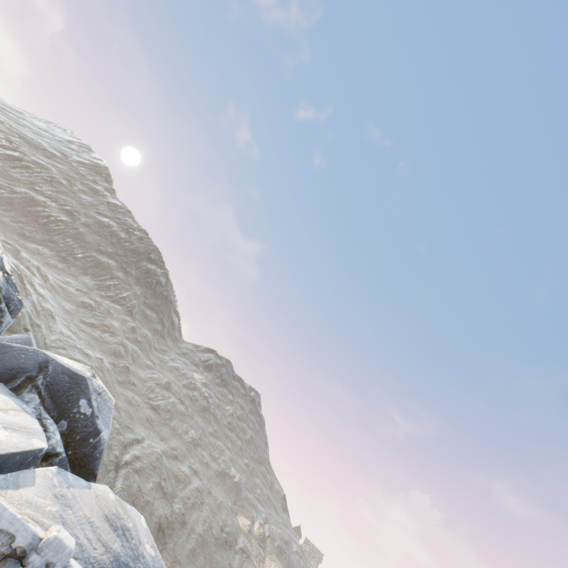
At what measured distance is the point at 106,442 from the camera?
14328 mm

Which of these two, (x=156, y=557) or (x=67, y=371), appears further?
(x=67, y=371)

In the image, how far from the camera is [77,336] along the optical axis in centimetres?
4200

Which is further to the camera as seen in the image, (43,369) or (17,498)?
(43,369)

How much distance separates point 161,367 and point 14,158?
58454 millimetres

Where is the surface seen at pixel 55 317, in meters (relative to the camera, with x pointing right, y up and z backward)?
(-31.26, -4.55, -38.84)

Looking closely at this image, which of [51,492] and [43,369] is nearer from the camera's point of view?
[51,492]

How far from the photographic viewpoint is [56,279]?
2096 inches

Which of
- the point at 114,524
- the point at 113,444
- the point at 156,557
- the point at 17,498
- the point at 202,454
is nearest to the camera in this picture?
the point at 17,498

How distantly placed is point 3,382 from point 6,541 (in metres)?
10.4

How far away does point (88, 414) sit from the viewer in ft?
47.6

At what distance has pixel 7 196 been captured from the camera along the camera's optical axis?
5791cm

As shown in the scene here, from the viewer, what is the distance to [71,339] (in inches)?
1524

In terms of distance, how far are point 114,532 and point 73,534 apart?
2.43 meters

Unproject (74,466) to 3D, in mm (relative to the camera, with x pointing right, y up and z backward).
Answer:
(-9804, -8519, -13266)

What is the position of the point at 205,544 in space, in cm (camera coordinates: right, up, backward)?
(-918, -3044, -3319)

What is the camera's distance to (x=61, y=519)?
9125 millimetres

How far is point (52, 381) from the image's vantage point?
1434cm

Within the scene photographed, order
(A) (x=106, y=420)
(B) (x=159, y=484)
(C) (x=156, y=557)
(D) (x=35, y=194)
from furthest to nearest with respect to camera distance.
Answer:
1. (D) (x=35, y=194)
2. (B) (x=159, y=484)
3. (A) (x=106, y=420)
4. (C) (x=156, y=557)

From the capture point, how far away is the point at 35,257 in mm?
55125

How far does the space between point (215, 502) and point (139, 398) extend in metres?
20.1

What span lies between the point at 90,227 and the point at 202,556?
247 feet

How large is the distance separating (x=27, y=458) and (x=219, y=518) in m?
42.9
